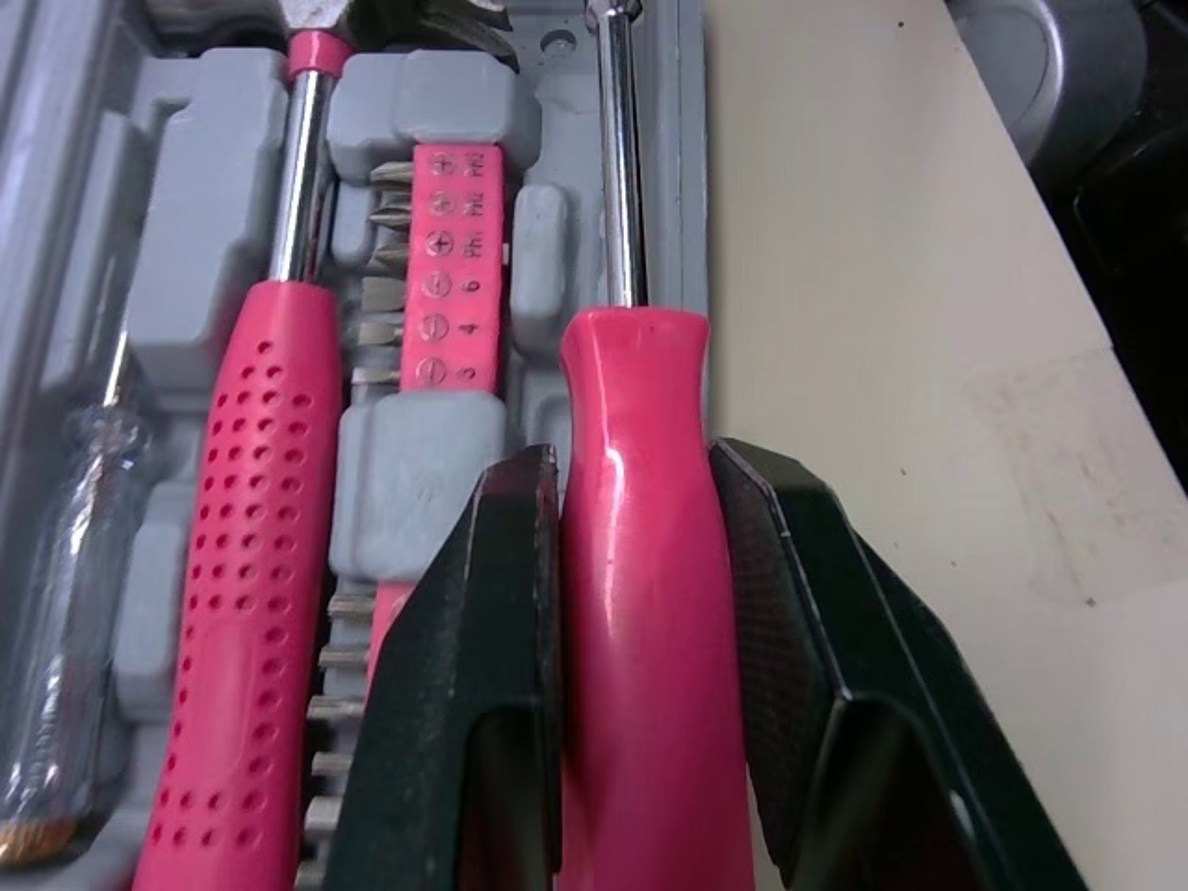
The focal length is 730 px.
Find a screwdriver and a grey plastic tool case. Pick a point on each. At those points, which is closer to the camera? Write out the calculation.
Screwdriver: pixel (225, 826), depth ≈ 9.9 cm
Grey plastic tool case: pixel (138, 147), depth ≈ 13.3 cm
Comparison: 9.9 < 13.3
Closer: screwdriver
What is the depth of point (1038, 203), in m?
0.138
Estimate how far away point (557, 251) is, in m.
0.124
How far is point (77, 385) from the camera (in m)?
0.121
